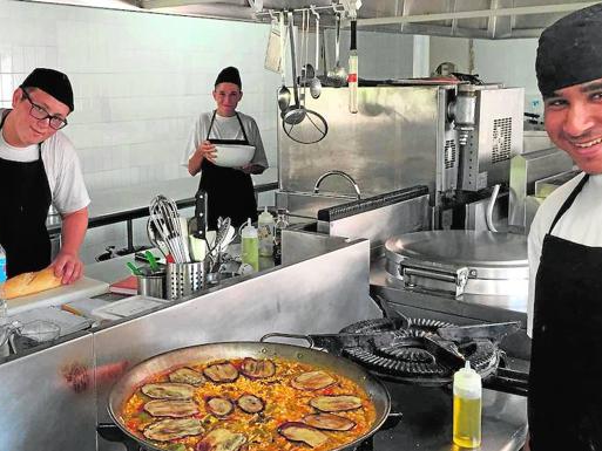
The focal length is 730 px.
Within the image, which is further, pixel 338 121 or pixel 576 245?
pixel 338 121

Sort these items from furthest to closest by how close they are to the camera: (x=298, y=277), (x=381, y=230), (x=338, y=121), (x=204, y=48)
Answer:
(x=204, y=48), (x=338, y=121), (x=381, y=230), (x=298, y=277)

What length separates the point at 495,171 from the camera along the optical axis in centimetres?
379

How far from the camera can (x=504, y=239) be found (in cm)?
298

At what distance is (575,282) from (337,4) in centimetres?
228

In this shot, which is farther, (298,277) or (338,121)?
(338,121)

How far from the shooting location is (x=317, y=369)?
1.80 m

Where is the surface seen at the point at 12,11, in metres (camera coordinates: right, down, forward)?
(-1.83, -1.36, 4.59)

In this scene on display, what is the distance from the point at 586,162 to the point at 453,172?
228 centimetres

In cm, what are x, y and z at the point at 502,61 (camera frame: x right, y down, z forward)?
(214, -174, 775)

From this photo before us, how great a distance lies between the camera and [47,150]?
10.5ft

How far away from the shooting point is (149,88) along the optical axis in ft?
18.1

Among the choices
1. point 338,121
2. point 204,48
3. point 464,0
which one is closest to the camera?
point 338,121

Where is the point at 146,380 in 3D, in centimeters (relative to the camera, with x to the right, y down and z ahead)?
(-36, 36, 167)

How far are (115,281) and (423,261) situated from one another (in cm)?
119

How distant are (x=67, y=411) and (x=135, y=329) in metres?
0.25

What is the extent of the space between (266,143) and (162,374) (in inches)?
202

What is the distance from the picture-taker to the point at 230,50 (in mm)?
6172

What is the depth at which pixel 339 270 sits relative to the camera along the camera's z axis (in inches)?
97.3

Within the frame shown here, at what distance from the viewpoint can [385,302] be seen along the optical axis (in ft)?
8.95

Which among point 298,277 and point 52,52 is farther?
point 52,52

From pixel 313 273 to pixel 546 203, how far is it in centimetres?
88

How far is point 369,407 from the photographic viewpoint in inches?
64.3
